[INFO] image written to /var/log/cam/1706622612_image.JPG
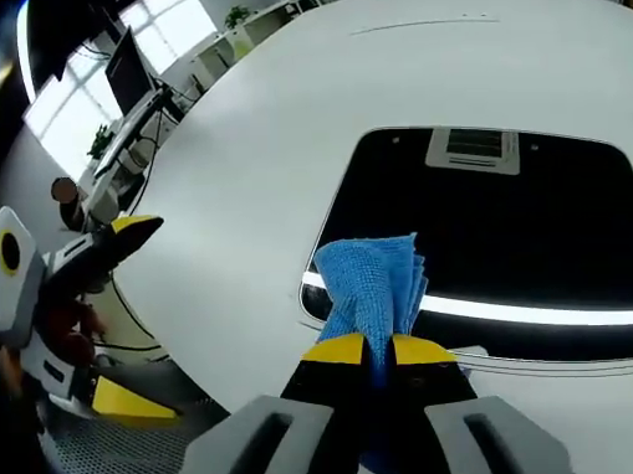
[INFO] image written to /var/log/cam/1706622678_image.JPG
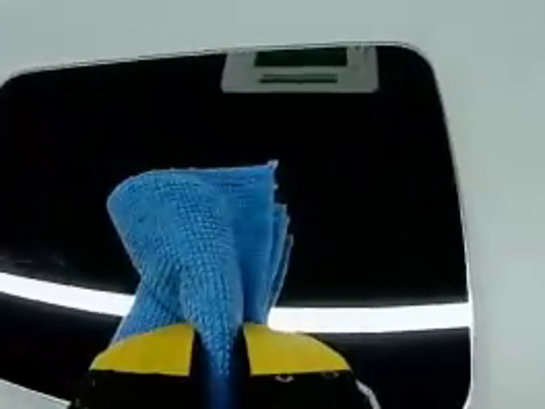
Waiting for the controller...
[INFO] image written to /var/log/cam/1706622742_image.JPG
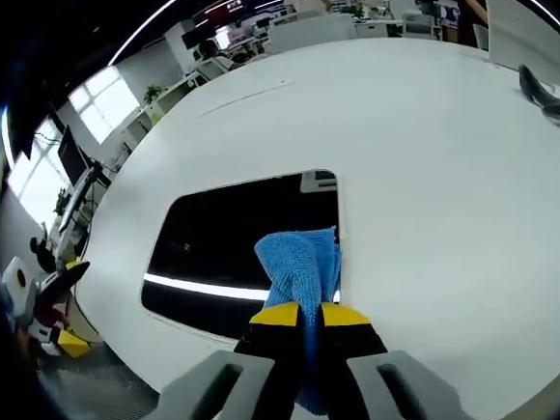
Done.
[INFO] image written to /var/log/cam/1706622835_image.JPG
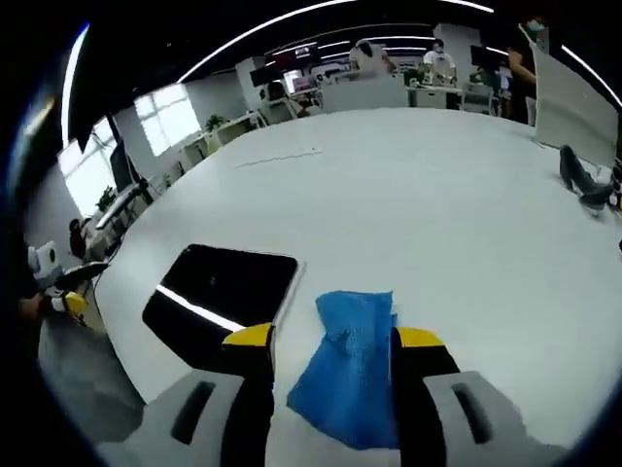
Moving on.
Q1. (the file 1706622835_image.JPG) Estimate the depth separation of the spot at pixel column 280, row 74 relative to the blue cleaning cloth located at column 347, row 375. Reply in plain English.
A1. The spot at pixel column 280, row 74 sits 289.1 cm further back.

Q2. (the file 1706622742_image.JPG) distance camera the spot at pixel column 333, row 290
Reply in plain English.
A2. Its depth is about 11.8 cm.

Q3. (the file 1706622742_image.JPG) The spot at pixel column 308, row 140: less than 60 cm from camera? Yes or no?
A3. yes

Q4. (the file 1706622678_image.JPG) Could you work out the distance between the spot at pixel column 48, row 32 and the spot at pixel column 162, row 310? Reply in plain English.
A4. Looks like 21.4 cm.

